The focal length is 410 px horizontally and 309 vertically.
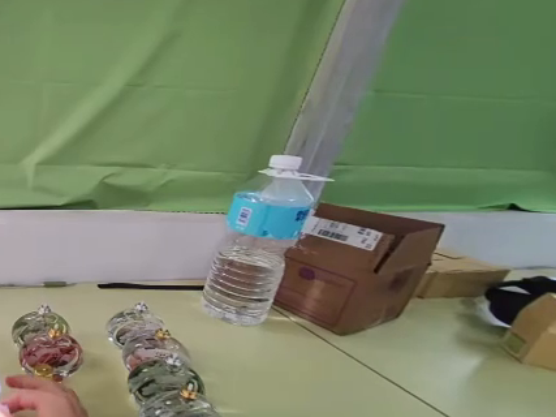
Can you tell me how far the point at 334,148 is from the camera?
3.117ft

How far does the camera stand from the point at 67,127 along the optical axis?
2.104 ft

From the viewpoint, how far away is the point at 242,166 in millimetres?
904

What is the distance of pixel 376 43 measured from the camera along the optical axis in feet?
2.831

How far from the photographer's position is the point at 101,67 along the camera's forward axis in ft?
2.104

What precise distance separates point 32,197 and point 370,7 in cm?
64.3

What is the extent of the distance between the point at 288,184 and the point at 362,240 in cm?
15.9

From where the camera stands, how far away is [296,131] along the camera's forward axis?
0.897 m

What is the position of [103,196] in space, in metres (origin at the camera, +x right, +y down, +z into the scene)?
(-0.256, -0.025, 0.732)

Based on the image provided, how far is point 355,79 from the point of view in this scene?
34.60 inches

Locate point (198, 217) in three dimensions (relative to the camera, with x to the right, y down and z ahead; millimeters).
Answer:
(-108, 22, 790)

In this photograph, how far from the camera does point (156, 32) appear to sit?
67.7 cm

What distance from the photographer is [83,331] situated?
52.7 centimetres

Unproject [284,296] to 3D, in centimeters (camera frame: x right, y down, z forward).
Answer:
(1.2, 17.9, 78.2)

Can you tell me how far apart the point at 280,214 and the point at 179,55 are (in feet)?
1.239

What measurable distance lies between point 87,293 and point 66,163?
29.4cm
